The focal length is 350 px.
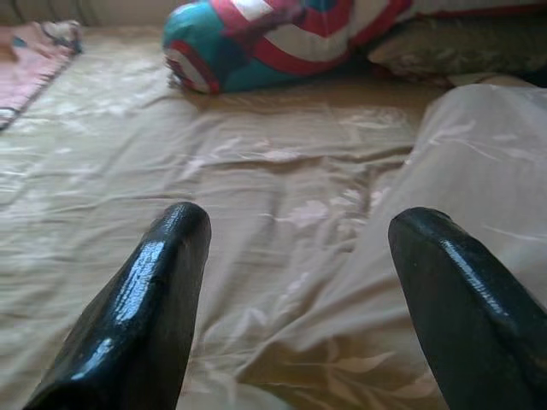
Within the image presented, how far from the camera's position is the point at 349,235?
1.574ft

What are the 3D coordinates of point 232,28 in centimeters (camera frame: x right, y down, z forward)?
(-9.5, -37.6, 71.5)

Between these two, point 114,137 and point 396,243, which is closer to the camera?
point 396,243

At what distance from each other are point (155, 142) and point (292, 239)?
36.4 centimetres

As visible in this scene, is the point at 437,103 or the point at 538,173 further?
the point at 437,103

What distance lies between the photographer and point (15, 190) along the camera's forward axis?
21.97 inches

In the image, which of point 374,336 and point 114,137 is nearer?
point 374,336

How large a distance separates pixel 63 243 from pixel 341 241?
0.39 meters

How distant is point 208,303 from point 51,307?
0.19 metres

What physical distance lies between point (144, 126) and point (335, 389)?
2.047 feet

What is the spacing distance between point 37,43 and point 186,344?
3.988 ft

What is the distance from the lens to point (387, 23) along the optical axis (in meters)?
0.70

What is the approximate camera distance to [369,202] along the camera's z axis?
53.7 centimetres

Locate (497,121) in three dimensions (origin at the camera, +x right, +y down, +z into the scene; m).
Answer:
(0.329, -0.124, 0.497)

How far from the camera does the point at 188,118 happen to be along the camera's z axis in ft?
2.39

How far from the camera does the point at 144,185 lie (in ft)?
1.87

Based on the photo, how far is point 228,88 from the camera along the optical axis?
2.569 ft

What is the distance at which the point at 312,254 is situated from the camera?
454 millimetres

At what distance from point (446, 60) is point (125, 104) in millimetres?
738

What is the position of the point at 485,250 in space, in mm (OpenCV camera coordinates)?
(46, 10, 73)

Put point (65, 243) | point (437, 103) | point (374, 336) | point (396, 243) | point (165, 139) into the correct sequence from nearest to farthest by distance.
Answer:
point (396, 243)
point (374, 336)
point (65, 243)
point (437, 103)
point (165, 139)

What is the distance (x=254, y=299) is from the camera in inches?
15.77

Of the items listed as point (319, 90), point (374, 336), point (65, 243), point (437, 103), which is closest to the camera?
point (374, 336)
